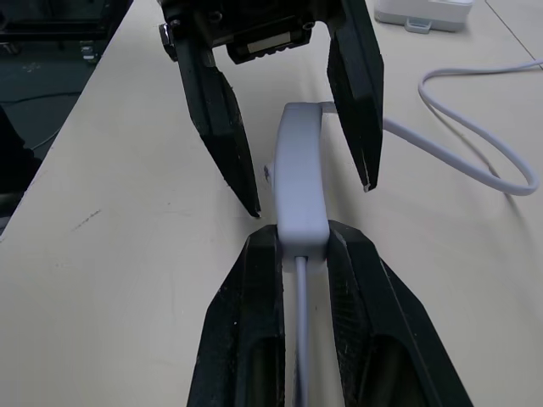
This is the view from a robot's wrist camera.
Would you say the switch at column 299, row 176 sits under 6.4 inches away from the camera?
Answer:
Yes
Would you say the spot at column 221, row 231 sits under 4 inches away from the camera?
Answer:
No
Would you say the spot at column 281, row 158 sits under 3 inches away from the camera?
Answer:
No
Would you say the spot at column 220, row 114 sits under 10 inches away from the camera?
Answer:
Yes
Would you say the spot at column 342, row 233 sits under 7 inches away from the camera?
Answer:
Yes
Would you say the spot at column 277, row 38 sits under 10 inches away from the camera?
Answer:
Yes
